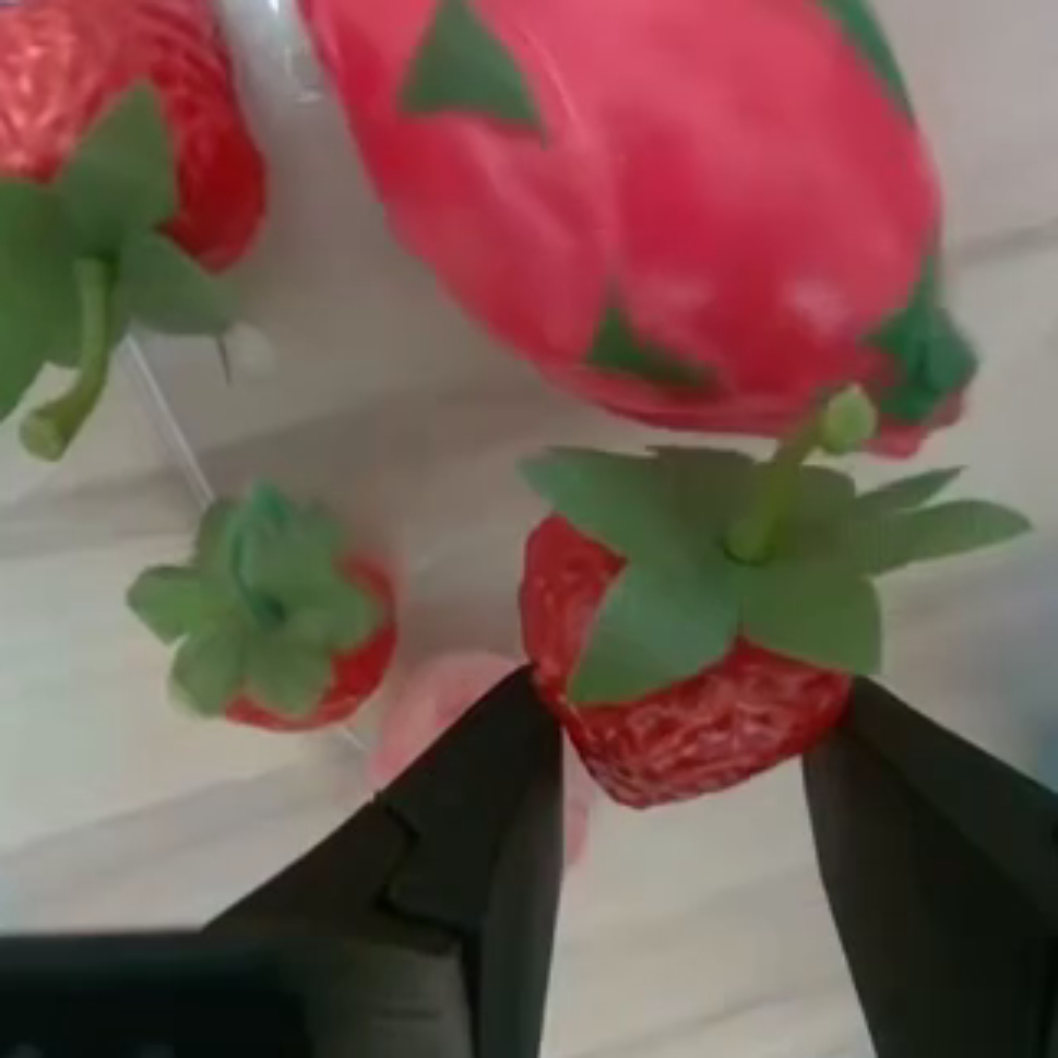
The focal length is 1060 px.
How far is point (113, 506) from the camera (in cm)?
13.5
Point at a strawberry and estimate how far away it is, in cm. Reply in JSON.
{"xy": [276, 607], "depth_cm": 12.3}
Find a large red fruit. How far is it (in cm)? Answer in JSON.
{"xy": [627, 99], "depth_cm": 8.7}
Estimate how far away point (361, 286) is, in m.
0.131
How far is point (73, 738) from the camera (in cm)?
14.4
